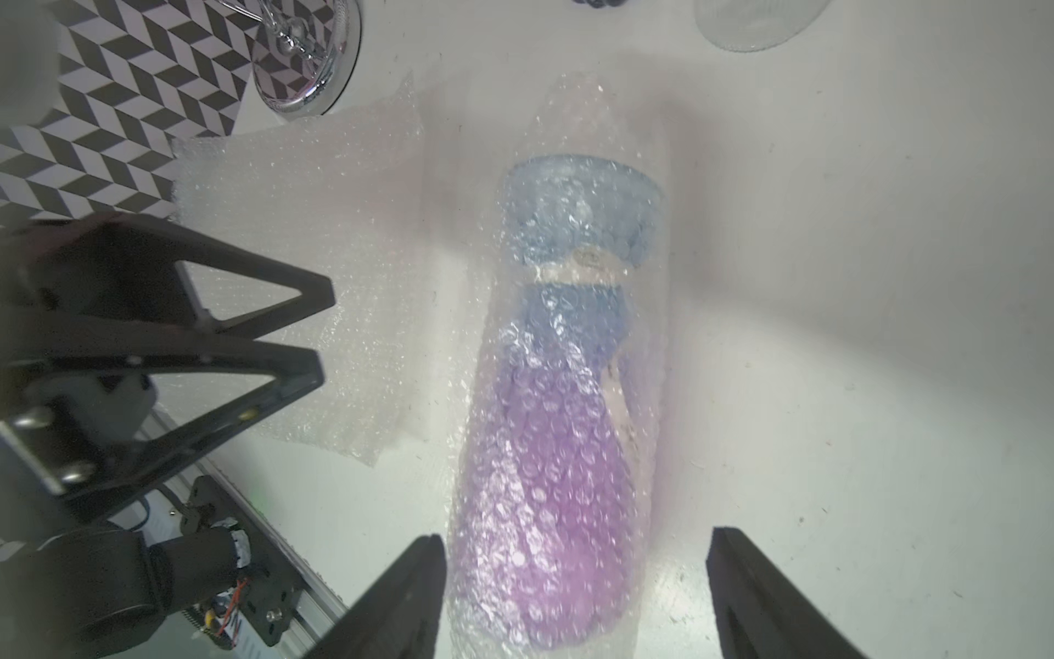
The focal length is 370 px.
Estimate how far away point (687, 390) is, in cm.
23.7
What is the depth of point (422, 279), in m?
0.321
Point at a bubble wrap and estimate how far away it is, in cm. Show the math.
Pixel: (305, 193)
Opposite edges: (287, 124), (376, 457)
Apparent span = √((376 - 287)² + (457 - 124)²) = 345 px
Real span ≈ 35.8 cm
Distance = focal length · real span / apparent span = 370 · 35.8 / 345 = 38.4 cm
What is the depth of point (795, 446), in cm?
21.4
